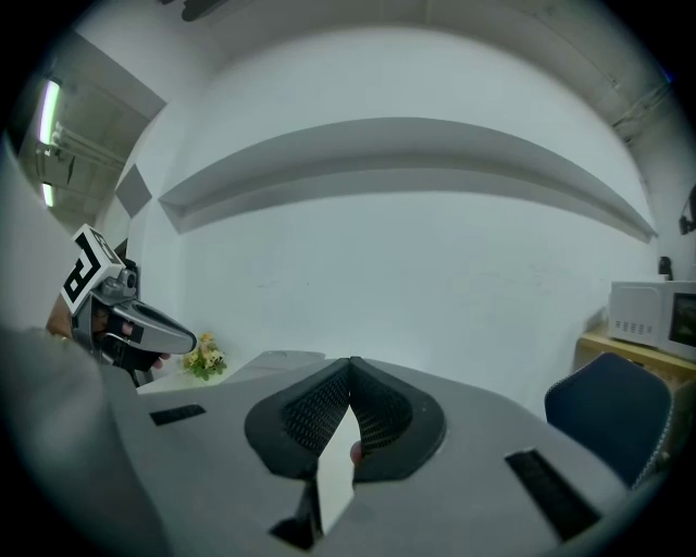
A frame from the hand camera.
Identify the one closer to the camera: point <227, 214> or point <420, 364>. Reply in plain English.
I'd say point <420, 364>.

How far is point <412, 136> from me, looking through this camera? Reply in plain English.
It's roughly 393 mm from the lens.

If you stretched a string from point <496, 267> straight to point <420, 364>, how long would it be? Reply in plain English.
Roughly 401 mm in a straight line.

